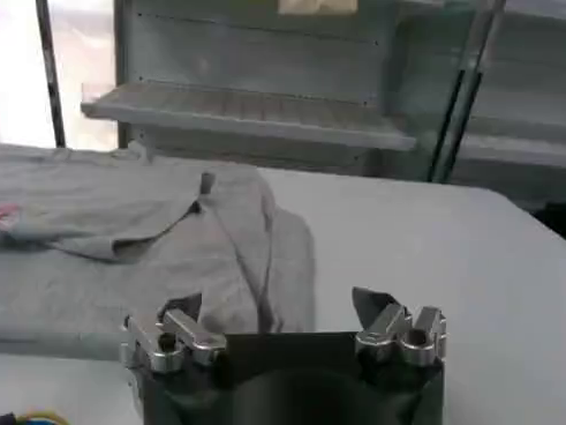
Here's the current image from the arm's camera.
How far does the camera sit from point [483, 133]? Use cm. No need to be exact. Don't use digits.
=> one hundred twenty-three centimetres
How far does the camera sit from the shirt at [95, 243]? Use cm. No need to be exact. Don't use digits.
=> thirty centimetres
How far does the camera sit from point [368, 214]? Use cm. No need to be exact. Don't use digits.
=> forty-three centimetres
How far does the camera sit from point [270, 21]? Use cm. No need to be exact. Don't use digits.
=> one hundred twenty-six centimetres
